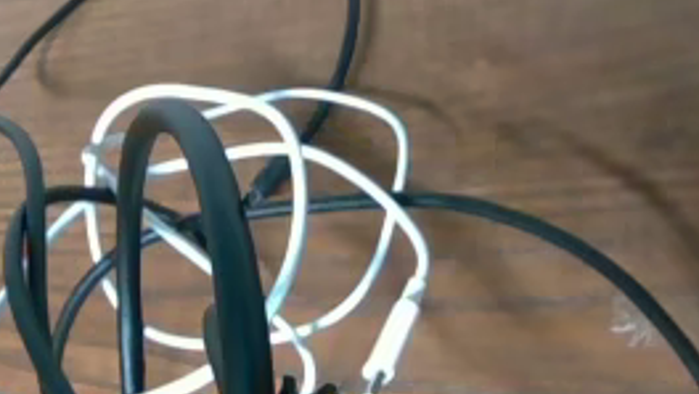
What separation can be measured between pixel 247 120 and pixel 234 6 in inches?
2.12

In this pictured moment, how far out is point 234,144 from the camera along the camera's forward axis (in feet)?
1.060

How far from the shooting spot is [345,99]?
1.018 feet

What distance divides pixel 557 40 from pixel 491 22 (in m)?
0.024

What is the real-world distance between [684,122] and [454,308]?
90mm

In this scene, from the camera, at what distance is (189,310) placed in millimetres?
305

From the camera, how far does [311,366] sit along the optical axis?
0.282 metres

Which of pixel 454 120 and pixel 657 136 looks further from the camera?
pixel 454 120

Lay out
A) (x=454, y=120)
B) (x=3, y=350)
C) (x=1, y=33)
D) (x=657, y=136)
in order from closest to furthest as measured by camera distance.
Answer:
1. (x=657, y=136)
2. (x=454, y=120)
3. (x=3, y=350)
4. (x=1, y=33)

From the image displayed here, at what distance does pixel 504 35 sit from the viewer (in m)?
0.305

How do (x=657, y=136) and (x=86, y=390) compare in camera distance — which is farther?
(x=86, y=390)

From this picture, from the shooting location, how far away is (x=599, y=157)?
0.920 ft

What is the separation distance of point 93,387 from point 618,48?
215mm

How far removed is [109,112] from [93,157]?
0.085 ft

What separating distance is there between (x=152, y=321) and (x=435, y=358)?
104 mm

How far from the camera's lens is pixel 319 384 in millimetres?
281

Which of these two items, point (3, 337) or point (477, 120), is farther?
point (3, 337)

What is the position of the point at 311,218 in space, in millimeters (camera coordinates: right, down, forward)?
(-14, 7, 303)

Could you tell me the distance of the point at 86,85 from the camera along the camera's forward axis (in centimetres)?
35.6

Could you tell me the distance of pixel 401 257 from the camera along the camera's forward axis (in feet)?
0.947

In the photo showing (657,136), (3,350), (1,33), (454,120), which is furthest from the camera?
(1,33)

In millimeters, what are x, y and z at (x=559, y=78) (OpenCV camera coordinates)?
(68, -39, 294)

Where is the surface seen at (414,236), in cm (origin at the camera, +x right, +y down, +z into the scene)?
(2.0, 1.3, 28.5)
